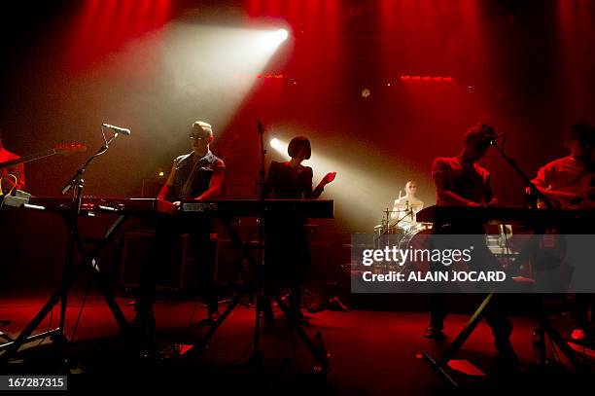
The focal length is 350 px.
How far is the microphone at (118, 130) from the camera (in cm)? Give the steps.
Opposite edges: (101, 126), (131, 133)
Physical span parallel to the image plane ≈ 25.2 cm
Span in pixels = √((131 − 101)² + (133 − 126)²) = 31 px
Depth = focal length × physical span / span in pixels = 350 × 25.2 / 31 = 284.5 cm
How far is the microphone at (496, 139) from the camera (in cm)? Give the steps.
Opposite edges: (488, 138), (505, 138)
Physical span parallel to the image plane ≈ 13.6 cm
Span in pixels = 505 − 488 = 17 px
Depth = focal length × physical span / span in pixels = 350 × 13.6 / 17 = 280.0 cm
